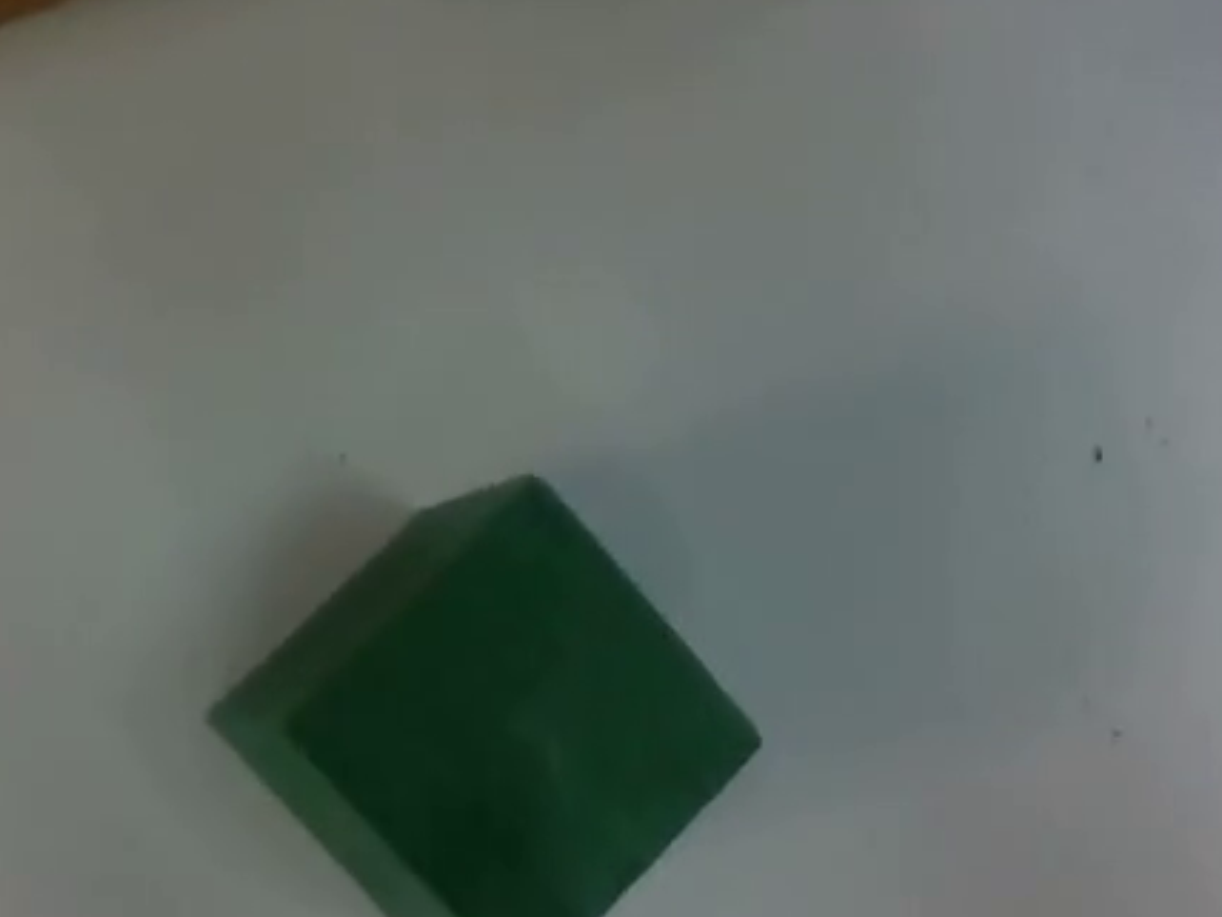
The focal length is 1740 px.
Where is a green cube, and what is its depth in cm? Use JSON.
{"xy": [486, 724], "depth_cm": 22.3}
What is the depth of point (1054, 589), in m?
0.306
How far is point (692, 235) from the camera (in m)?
0.289
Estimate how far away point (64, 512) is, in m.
0.258
